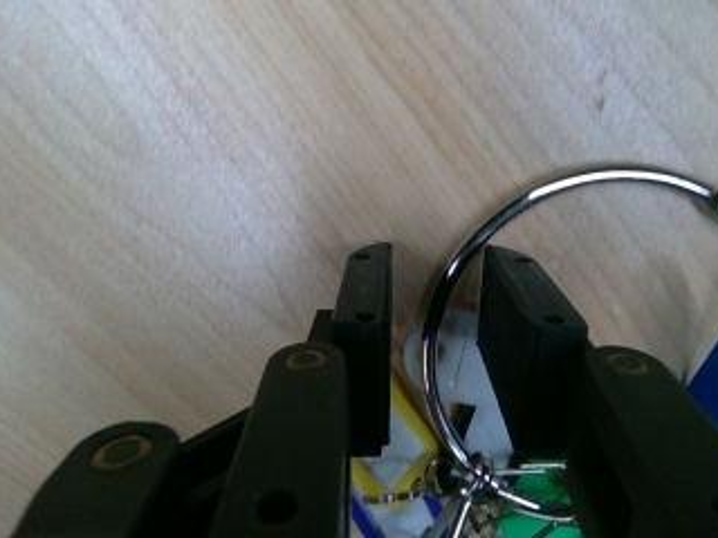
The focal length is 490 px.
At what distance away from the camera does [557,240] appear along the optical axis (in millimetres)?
106

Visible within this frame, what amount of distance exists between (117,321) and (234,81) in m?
0.06

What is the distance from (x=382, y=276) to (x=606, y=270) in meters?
0.06

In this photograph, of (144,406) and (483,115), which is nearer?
(483,115)

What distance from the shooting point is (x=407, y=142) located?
0.10 meters

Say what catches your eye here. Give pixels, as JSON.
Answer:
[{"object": "metal key ring", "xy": [615, 187]}]

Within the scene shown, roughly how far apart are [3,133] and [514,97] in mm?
101

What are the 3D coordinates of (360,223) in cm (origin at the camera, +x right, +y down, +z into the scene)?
(0.0, -1.0, 10.5)

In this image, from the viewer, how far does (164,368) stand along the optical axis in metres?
0.12

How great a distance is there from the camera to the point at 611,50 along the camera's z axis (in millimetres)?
92

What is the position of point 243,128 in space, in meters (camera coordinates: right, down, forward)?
(-0.023, -0.028, 0.099)

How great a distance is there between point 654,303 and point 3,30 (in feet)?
0.48

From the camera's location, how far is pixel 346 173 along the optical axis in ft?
0.33

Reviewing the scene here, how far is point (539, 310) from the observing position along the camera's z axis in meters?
0.07

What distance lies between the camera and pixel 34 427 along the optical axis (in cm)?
12.6

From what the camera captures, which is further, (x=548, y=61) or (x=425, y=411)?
(x=425, y=411)

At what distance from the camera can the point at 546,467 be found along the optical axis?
0.356 ft
